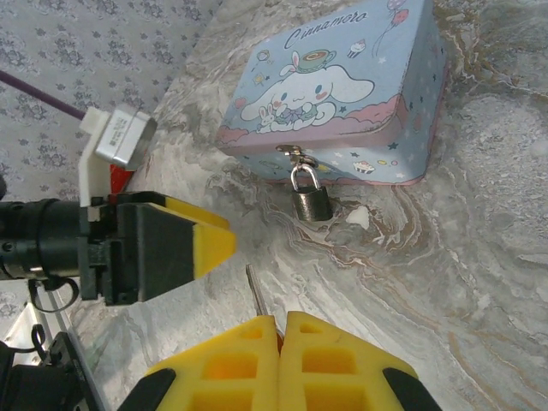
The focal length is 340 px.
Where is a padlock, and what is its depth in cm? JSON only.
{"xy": [311, 200], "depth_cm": 27.4}
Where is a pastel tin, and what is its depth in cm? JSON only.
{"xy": [345, 87], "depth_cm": 23.5}
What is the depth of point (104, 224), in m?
0.220
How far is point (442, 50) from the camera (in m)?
0.260
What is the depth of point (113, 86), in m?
0.645
